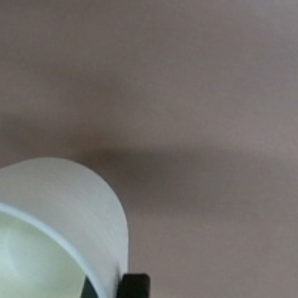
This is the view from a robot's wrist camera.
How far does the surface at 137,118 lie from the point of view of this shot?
21.9 cm

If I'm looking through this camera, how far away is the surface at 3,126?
22.3 cm

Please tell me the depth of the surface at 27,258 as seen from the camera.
21.5 cm

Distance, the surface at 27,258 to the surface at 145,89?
7.6 cm

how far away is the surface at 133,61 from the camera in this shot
21.1 cm

